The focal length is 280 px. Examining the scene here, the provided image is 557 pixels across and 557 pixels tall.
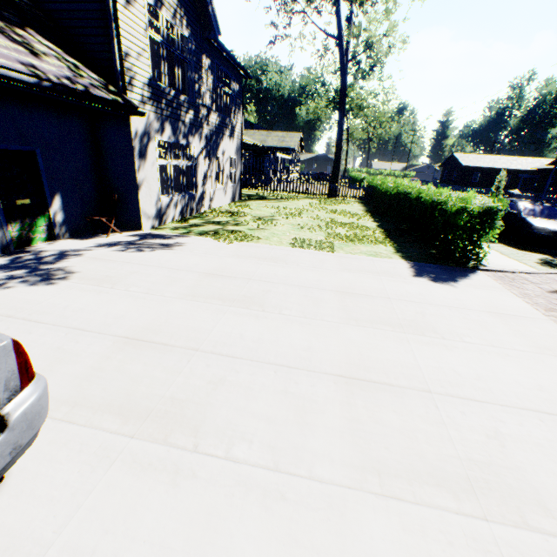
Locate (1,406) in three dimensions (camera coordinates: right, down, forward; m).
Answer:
(-1.75, 0.81, 1.76)

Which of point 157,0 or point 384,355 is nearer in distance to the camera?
point 384,355

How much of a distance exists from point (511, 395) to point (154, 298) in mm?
5165

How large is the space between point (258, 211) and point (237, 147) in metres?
5.05

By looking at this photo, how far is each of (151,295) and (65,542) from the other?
3530mm

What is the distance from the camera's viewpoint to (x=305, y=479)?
219cm

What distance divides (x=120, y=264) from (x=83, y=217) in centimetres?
334

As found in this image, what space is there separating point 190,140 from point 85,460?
37.5 feet

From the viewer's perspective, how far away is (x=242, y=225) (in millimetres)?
10820

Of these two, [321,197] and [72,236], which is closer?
[72,236]

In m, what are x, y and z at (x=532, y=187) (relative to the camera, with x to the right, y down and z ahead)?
(44.64, -16.00, 49.00)

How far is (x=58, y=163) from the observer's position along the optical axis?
23.6ft

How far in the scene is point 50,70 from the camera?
550 centimetres

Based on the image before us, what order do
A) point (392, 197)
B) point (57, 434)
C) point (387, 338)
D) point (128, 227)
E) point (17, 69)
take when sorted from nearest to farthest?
point (57, 434), point (387, 338), point (17, 69), point (128, 227), point (392, 197)

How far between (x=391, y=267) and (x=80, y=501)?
708 cm

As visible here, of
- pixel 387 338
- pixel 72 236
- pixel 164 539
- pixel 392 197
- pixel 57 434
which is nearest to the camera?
pixel 164 539

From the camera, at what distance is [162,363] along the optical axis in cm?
329

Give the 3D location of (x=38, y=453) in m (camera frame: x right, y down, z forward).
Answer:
(-1.91, 1.40, 2.22)

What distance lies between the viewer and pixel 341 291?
18.4ft

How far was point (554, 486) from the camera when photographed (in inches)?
89.2

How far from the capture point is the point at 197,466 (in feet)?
7.26

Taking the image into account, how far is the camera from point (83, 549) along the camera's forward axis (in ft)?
5.60

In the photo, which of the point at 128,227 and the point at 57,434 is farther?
the point at 128,227
